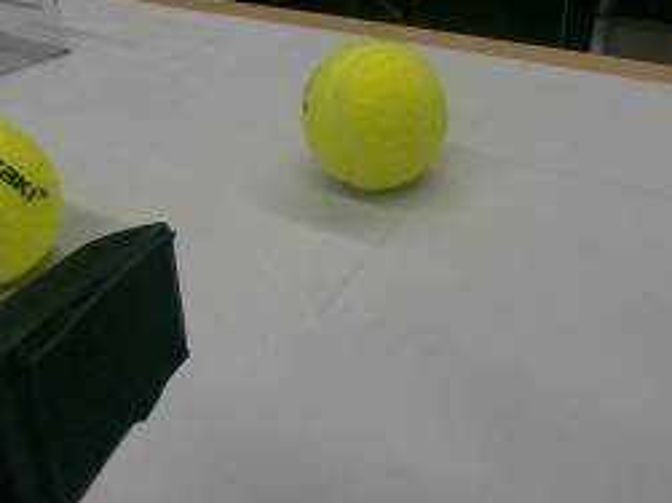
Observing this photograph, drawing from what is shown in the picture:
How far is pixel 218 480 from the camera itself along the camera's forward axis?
0.543 feet

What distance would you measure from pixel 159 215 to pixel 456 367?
15.2 cm

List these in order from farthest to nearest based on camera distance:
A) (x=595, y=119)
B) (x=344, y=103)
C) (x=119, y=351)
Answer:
(x=595, y=119) → (x=344, y=103) → (x=119, y=351)

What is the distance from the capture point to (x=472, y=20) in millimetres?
1673

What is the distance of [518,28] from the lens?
157.7 centimetres

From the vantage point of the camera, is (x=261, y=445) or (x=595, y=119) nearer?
(x=261, y=445)

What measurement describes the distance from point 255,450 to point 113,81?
30.9 cm

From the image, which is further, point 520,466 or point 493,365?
point 493,365

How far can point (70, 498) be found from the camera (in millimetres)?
69

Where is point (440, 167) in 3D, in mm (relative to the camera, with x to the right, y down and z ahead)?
(53, -43, 290)

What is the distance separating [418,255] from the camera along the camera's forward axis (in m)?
0.235

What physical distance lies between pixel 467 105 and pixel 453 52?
3.70 inches

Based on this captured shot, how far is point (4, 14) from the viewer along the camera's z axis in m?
0.407

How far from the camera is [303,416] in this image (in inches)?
7.05

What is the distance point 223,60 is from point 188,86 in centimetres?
5.3

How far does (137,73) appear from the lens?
0.410m

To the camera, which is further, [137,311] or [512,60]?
[512,60]

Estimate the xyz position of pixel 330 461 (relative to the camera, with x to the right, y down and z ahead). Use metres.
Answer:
(-0.001, 0.059, 0.167)

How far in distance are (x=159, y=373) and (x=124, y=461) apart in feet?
0.333

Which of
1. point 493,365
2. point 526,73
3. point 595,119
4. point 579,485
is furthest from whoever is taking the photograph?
point 526,73

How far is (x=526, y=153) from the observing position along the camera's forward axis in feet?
0.967

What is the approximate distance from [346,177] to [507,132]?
0.114 metres

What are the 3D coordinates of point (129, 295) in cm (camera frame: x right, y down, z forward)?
(-2.6, 0.6, 7.9)
